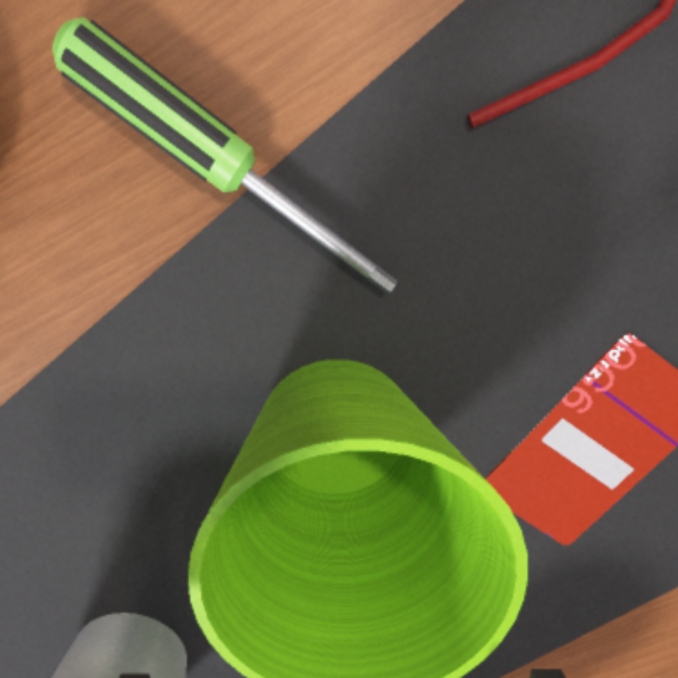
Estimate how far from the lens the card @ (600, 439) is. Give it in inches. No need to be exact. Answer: About 10 inches from the camera.
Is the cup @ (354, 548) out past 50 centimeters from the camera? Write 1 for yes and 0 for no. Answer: 0
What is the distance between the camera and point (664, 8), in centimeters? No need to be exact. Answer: It's 19 centimeters away.
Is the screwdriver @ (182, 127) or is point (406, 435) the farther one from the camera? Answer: The screwdriver @ (182, 127).
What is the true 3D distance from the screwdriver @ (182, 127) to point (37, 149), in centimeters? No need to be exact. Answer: Estimated: 6 centimeters.
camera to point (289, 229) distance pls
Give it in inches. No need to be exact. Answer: Roughly 8 inches.
